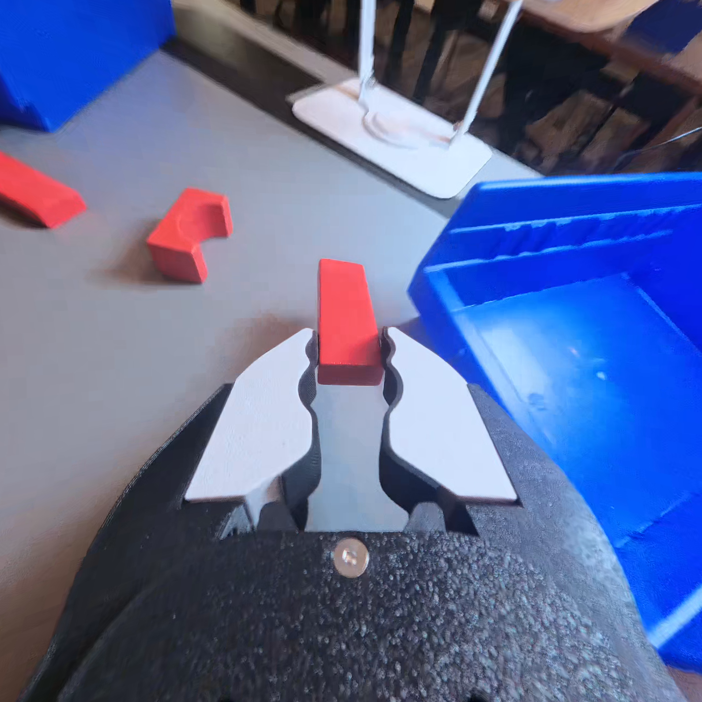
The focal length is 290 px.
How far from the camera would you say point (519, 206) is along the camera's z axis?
17.0 cm

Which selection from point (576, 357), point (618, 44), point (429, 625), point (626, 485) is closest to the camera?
point (429, 625)

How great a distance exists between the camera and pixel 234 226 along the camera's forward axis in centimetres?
24.7

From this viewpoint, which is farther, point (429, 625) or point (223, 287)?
point (223, 287)

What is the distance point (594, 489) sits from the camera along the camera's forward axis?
194mm

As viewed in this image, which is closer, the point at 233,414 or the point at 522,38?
the point at 233,414

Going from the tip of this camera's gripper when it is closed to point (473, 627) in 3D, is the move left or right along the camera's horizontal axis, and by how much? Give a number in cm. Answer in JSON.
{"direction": "right", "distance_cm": 1.8}

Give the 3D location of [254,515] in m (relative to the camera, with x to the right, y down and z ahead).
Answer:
(-0.021, 0.036, 0.064)

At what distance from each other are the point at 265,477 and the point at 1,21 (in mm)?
358

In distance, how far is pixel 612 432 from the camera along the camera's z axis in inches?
8.57

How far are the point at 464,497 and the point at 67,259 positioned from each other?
0.906ft

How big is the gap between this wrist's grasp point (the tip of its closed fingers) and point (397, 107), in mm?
416

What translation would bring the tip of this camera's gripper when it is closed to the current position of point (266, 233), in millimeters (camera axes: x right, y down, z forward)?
(-72, -92, 106)

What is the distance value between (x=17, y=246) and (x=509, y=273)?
0.350m

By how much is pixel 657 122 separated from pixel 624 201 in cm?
145.6

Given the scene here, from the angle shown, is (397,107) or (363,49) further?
(397,107)

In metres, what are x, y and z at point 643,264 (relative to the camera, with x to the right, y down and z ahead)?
(0.297, -0.088, 0.299)

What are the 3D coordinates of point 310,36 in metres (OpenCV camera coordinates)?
(-0.231, -1.798, 1.683)

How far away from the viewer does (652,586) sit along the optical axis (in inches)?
5.39

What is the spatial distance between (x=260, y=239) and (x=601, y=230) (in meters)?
0.269

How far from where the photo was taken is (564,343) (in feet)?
0.828

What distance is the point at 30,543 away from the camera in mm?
131

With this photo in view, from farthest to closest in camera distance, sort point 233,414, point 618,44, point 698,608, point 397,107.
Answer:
1. point 618,44
2. point 397,107
3. point 698,608
4. point 233,414

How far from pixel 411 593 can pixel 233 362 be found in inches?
6.70

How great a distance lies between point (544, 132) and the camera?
2.249 meters

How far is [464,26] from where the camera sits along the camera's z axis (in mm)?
1174

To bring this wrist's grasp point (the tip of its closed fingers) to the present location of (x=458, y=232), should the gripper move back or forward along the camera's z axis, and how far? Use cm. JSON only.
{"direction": "forward", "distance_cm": 2.3}
